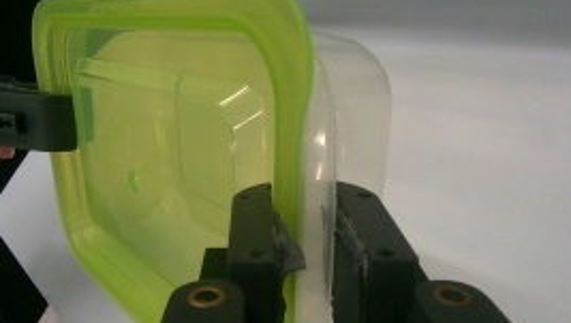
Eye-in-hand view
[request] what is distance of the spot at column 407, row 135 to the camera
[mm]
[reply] Approximately 232 millimeters.
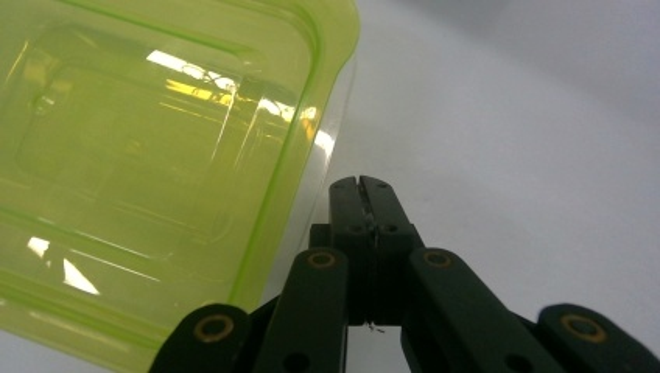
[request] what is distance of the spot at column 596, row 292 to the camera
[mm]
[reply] Approximately 130 millimeters.
